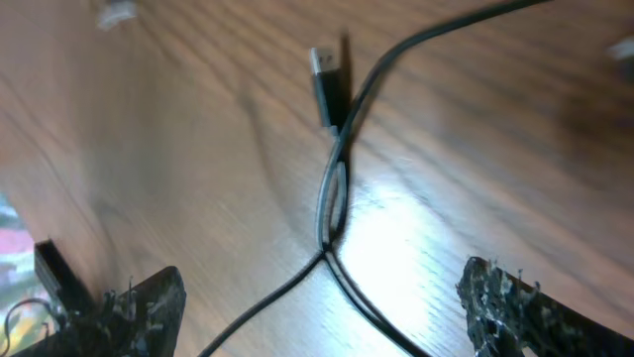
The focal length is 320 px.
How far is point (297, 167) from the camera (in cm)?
20.0
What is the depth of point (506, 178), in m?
0.136
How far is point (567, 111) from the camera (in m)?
0.121
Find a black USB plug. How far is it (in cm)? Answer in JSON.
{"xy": [324, 62], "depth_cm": 17.6}
